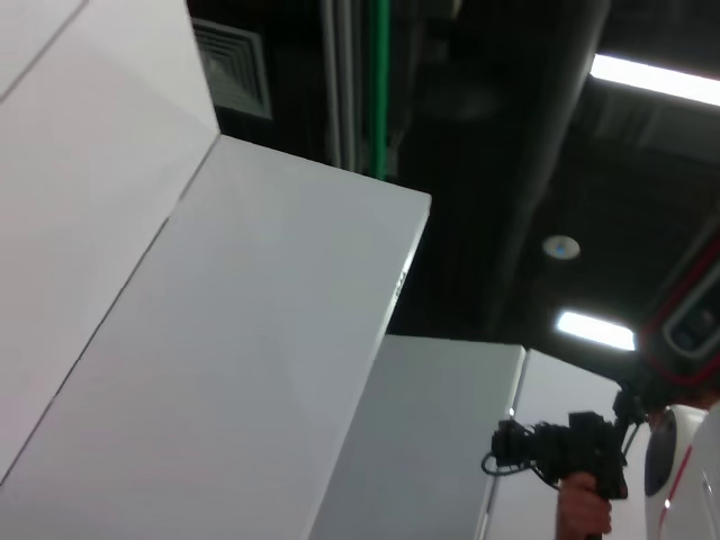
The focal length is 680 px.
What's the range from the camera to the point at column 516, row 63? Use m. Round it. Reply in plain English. In camera coordinates, the point at column 516, row 63 has a depth of 2.8m.
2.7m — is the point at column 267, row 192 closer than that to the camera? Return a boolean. true
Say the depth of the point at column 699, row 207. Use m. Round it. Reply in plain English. Along the camera's viewing axis, the point at column 699, row 207 is 3.2m out.
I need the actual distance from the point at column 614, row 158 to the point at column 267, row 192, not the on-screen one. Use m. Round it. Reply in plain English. The direct distance between the point at column 614, row 158 and the point at column 267, row 192 works out to 2.4m.
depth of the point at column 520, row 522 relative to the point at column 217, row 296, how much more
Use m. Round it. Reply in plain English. Compared with the point at column 217, row 296, the point at column 520, row 522 is farther from the lens by 0.3m.
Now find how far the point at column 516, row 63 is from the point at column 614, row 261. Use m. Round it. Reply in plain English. The point at column 614, row 261 and the point at column 516, row 63 sit about 1.5m from each other.
